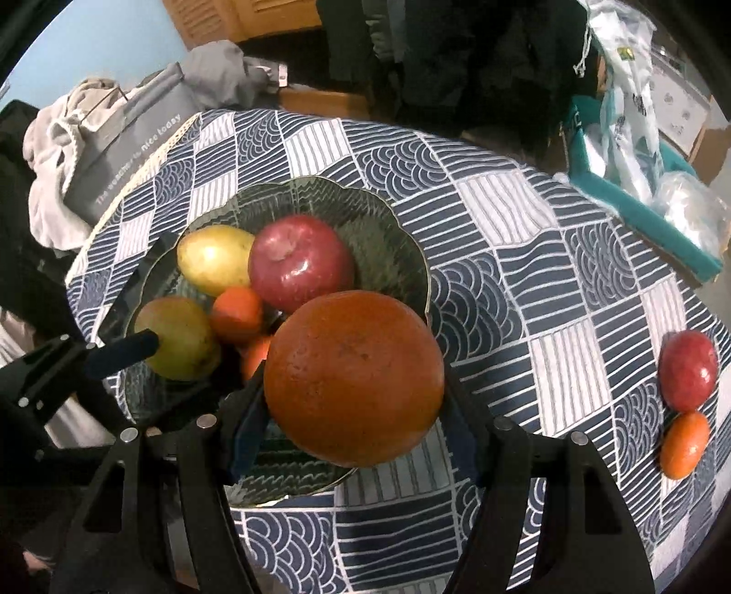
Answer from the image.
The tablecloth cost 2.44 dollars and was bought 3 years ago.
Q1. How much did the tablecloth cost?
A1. The tablecloth cost 2.44 dollars.

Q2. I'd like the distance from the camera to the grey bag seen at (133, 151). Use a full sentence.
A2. In camera coordinates, the grey bag seen at (133, 151) has a depth of 34.4 cm.

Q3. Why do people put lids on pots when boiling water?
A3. A lid traps heat, so the water boils faster.

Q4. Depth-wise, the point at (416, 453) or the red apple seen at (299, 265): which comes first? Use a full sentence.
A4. Between the point at (416, 453) and the red apple seen at (299, 265), the one closer to the camera is the point at (416, 453).

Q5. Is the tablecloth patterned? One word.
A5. Yes

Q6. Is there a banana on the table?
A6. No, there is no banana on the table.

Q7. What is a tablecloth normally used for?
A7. It is used to cover and protect a table.

